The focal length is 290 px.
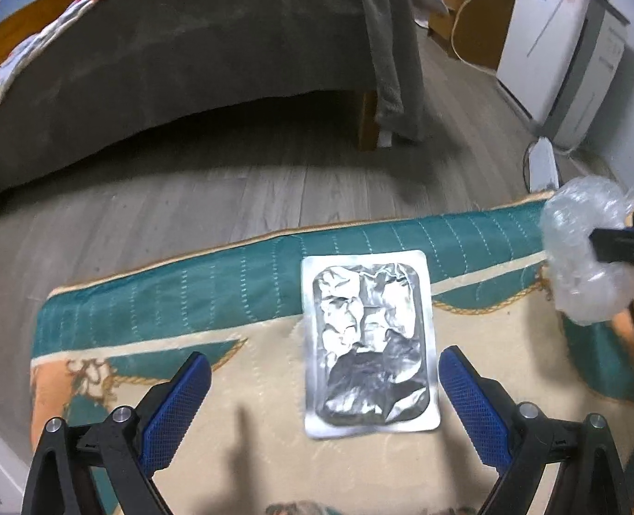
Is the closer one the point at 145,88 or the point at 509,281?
the point at 509,281

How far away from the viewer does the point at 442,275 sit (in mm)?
152

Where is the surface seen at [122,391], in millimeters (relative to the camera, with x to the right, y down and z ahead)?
(-119, 78, 129)

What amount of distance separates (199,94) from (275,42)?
0.186m

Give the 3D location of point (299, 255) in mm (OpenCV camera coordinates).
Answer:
(-10, -1, 164)

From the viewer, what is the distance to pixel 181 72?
423mm

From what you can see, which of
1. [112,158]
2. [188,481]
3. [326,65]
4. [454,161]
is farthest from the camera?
[112,158]

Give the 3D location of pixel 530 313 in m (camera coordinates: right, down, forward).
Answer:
(0.137, 0.034, 0.143)

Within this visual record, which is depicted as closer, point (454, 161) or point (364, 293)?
point (364, 293)

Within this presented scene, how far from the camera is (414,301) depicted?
0.446 feet

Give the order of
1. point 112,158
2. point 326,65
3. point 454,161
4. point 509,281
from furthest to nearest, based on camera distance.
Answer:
point 112,158, point 454,161, point 326,65, point 509,281

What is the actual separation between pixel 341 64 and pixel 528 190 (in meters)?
0.499

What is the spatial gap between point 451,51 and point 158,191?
137.6cm

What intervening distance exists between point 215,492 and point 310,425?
68mm

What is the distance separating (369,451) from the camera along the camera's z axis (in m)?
0.118

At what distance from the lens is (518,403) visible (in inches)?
4.71

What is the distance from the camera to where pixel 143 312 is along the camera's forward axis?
150 millimetres

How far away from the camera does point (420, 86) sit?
46.2 cm

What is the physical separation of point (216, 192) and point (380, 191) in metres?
0.321

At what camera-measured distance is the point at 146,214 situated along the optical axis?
52.0cm

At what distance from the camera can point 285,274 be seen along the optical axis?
0.158 metres

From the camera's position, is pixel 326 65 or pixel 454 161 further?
pixel 454 161

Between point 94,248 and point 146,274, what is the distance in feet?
1.615
